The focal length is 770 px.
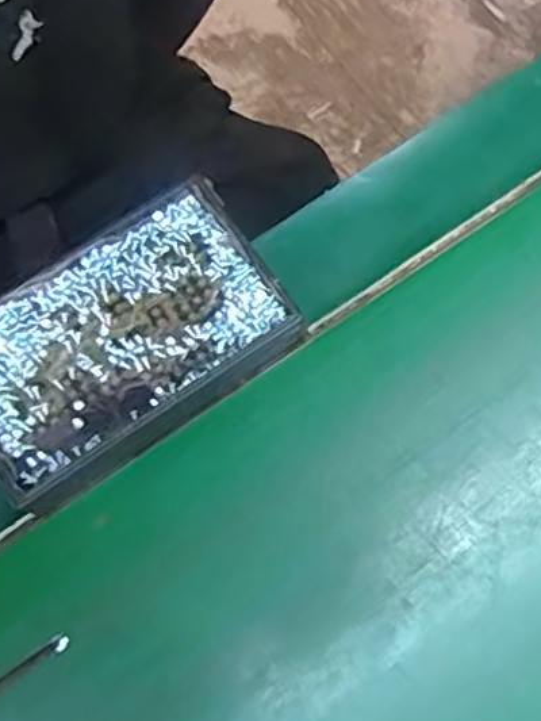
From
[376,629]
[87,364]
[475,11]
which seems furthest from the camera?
[475,11]

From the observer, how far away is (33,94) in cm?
36.1

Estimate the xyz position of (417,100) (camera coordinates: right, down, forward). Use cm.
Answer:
(23.3, -41.2, 119.6)

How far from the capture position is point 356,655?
1.019 ft

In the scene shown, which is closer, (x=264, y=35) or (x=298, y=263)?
(x=298, y=263)

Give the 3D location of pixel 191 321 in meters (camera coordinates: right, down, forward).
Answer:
(-0.034, -0.017, 0.348)

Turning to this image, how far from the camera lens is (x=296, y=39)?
4.112 ft

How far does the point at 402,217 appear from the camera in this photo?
1.212ft

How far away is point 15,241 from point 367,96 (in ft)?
2.968

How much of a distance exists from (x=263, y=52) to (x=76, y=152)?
36.89 inches

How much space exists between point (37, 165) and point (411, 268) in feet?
0.659

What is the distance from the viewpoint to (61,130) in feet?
1.296

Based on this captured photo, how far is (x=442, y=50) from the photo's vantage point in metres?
1.219

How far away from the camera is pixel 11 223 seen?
431 millimetres

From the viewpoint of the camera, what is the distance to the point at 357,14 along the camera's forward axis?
1255 mm

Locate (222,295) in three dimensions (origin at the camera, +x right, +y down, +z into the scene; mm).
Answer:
(-21, -29, 349)

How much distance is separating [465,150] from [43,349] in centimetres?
22.1

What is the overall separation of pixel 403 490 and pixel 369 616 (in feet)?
0.172

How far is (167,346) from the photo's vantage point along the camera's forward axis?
1.132 ft

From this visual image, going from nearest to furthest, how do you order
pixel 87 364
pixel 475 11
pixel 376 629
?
pixel 376 629
pixel 87 364
pixel 475 11

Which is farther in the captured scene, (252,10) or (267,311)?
(252,10)

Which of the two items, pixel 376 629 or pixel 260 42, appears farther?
pixel 260 42

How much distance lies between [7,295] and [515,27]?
1.132 meters
